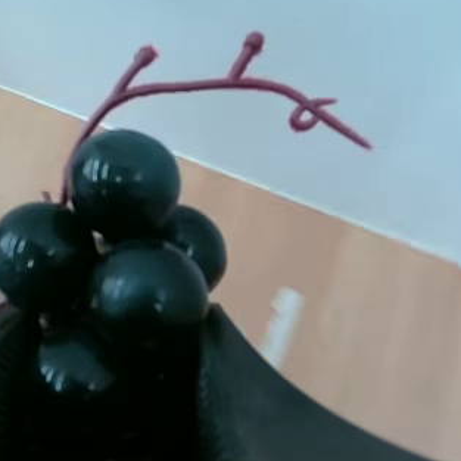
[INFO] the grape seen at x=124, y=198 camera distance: 4.1 in
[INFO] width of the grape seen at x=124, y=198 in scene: 0.8 in
